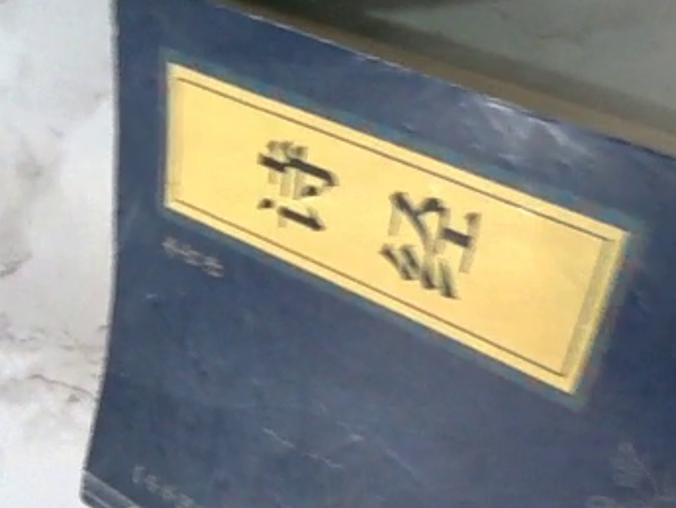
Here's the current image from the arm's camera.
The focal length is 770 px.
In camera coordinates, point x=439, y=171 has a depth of 12.8 centimeters.
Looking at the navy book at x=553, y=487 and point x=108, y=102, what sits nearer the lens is the navy book at x=553, y=487.
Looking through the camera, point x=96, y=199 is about 20.0 centimeters away.
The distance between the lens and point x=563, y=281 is 12.1 centimeters.
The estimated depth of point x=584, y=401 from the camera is 12.2 centimeters.
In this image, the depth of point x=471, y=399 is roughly 13.5 centimeters.
